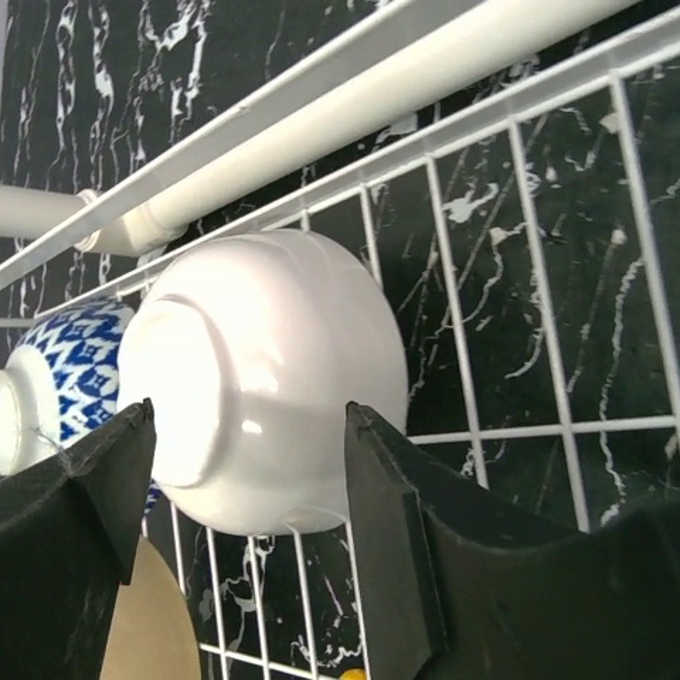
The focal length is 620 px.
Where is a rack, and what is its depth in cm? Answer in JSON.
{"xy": [675, 27], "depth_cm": 14.2}
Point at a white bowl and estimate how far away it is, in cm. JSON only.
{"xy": [261, 340], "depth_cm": 17.6}
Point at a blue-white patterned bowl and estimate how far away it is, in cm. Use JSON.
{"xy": [48, 397], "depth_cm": 26.8}
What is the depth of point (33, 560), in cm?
7.3
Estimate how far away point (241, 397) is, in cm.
17.5
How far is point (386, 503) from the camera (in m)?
0.09
